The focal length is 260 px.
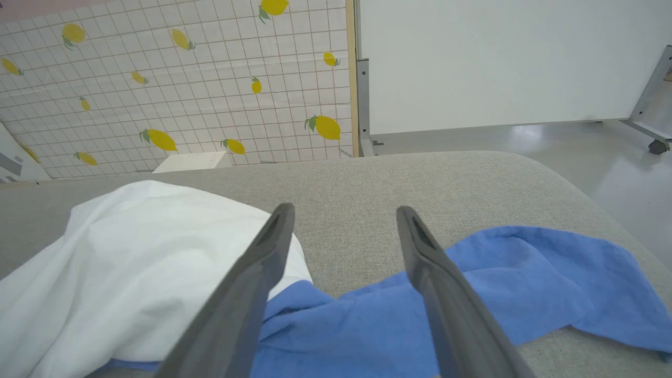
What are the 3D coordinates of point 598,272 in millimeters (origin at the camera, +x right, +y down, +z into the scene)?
(227, 73, 216)

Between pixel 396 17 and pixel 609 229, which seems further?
pixel 396 17

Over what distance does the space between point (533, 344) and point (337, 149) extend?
31.26 inches

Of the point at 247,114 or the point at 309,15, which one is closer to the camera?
the point at 309,15

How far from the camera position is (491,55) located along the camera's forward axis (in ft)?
2.867

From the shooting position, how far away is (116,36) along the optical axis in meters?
0.702

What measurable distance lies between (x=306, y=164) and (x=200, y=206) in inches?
7.57

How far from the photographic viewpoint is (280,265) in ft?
0.281

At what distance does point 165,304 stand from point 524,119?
4.124 feet

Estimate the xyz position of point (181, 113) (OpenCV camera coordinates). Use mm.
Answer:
(-515, -251, 845)

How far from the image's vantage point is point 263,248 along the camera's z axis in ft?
0.269

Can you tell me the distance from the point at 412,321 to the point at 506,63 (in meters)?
1.042

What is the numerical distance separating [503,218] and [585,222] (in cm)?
9.7

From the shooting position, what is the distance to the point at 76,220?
0.710 feet

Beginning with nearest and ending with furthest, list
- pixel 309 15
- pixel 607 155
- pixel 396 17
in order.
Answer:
pixel 309 15 → pixel 396 17 → pixel 607 155

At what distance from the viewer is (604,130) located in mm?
1058

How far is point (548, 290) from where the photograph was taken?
0.186 m

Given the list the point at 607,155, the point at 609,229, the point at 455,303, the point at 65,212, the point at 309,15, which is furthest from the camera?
the point at 607,155

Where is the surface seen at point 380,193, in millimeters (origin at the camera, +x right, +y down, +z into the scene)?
(54, 7, 322)

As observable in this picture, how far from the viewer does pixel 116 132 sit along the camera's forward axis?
0.884 meters

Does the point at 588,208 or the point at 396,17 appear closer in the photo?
the point at 588,208

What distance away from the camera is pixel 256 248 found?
0.082 m

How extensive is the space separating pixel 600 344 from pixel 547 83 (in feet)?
3.515
